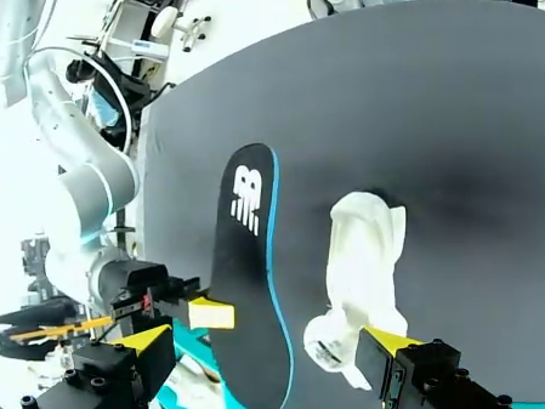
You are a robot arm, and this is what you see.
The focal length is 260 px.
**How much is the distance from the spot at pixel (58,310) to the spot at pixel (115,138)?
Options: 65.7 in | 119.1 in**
65.7 in

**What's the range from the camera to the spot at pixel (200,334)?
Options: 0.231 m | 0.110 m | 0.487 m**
0.487 m

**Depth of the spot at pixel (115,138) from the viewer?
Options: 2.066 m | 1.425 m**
2.066 m

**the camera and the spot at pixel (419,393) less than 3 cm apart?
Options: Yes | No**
No

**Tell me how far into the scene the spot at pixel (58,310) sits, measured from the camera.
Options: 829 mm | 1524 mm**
1524 mm

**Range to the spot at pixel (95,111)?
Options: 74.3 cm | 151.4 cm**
151.4 cm

